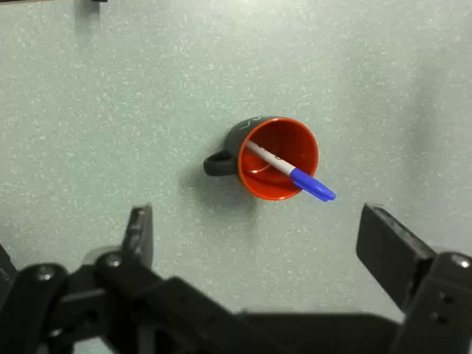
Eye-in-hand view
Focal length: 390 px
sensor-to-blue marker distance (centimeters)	39.4
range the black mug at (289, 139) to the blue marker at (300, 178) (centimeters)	6.8
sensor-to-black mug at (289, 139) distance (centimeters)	44.6
